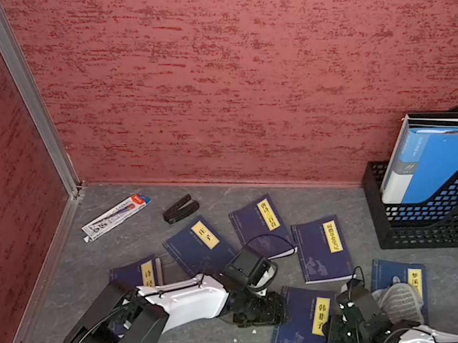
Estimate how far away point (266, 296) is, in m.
0.86
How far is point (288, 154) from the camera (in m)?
1.17
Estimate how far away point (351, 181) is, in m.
1.26
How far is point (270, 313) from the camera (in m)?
0.83
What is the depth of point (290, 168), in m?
1.21
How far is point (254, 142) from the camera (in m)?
1.14
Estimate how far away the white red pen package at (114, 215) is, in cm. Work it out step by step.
Actual span ≈ 20.7 cm
Opposite edges: (83, 235), (146, 195)
Span in the image = sqrt((146 - 83)^2 + (235 - 195)^2) = 75 px
Focal length ≈ 410 px
Distance from the camera = focal length * actual span / span in the image = 410 * 20.7 / 75 = 113.2 cm
